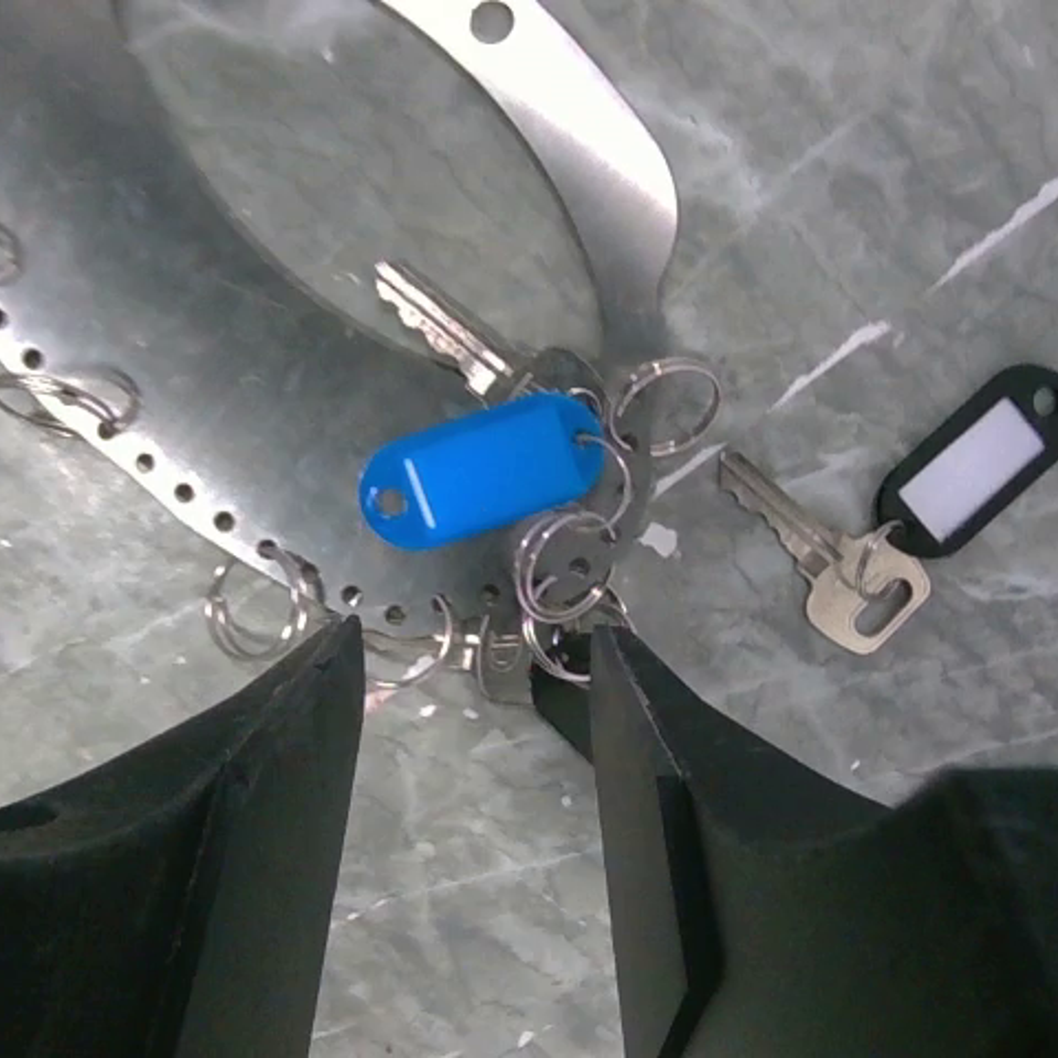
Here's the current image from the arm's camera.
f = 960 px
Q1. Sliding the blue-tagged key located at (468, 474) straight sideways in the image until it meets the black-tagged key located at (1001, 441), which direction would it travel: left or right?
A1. right

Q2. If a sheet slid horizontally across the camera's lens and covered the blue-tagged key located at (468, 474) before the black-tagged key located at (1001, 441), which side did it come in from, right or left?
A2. left

